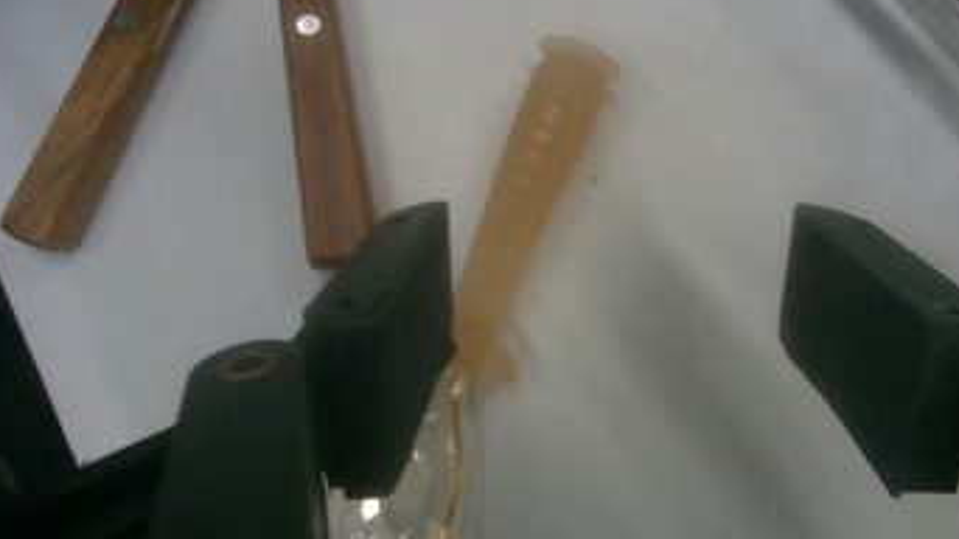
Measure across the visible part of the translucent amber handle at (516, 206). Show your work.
Physical size ≈ 1.5 cm
Opposite edges: (488, 197), (549, 218)
Apparent size = √((549 - 488)² + (218 - 197)²) = 65 px
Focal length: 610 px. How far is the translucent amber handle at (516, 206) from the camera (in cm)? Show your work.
Depth = focal length × physical size / apparent size = 610 × 1.5 / 65 = 14.1 cm
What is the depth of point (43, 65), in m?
0.17
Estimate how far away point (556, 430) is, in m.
0.14
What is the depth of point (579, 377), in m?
0.14
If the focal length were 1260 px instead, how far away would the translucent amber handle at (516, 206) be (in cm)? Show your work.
Depth = focal length × physical size / apparent size = 1260 × 1.5 / 65 = 29.1 cm
